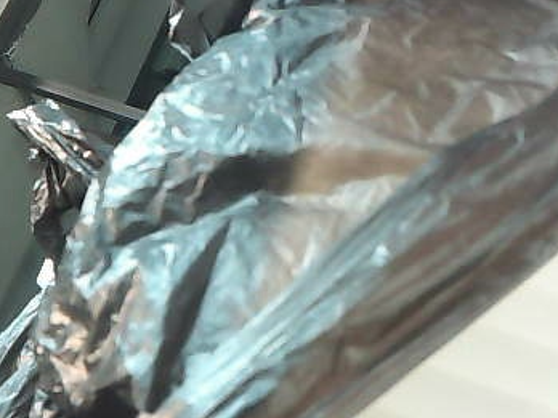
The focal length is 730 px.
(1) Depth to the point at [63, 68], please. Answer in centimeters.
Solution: 376.6 cm
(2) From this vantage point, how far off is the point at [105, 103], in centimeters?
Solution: 324.6 cm
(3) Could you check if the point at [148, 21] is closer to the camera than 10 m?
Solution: yes
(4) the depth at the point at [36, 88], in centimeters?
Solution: 326.6 cm
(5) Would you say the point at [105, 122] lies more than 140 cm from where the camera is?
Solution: yes
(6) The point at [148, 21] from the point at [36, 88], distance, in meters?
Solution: 0.974 m
